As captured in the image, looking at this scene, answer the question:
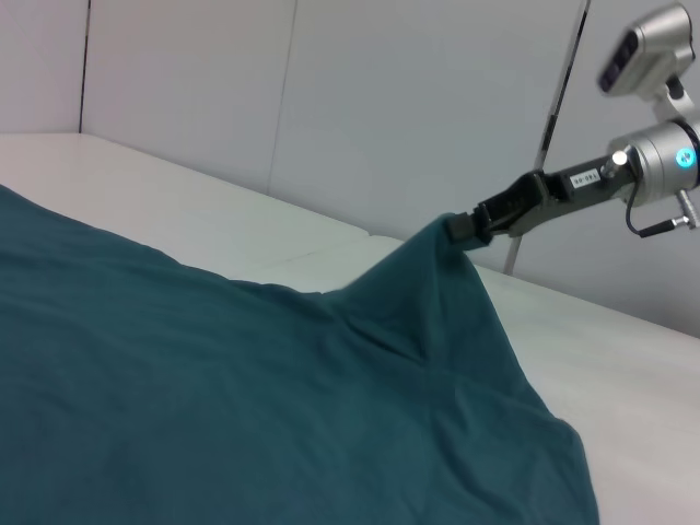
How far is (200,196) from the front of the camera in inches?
36.43

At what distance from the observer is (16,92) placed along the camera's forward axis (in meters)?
1.037

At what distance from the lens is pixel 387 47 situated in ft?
2.915

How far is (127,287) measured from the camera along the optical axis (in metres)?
0.562

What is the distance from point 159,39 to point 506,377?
826 millimetres

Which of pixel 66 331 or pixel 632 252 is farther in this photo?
pixel 632 252

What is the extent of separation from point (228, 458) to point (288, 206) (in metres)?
0.632

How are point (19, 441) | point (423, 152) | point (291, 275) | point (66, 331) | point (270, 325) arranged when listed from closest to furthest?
point (19, 441), point (66, 331), point (270, 325), point (291, 275), point (423, 152)

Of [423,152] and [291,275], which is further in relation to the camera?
[423,152]

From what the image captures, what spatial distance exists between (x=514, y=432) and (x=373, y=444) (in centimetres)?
10.5

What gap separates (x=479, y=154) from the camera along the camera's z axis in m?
0.857

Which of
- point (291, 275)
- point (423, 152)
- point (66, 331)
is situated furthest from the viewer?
point (423, 152)

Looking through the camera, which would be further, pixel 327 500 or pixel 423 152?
pixel 423 152

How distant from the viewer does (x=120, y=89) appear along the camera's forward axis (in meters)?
1.112

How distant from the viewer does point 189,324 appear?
519mm

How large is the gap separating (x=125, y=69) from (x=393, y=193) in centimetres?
51.2

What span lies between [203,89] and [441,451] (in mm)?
788

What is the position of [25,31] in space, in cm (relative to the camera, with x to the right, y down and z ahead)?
(-48.1, -35.9, 102.0)

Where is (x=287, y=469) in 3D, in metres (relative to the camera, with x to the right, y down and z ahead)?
(-0.031, 0.113, 0.372)

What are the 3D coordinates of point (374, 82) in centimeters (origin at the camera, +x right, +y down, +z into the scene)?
(4.3, -25.1, 90.7)

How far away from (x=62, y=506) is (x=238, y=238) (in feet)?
1.587

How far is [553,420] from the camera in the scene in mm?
469

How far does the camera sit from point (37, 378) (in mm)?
409
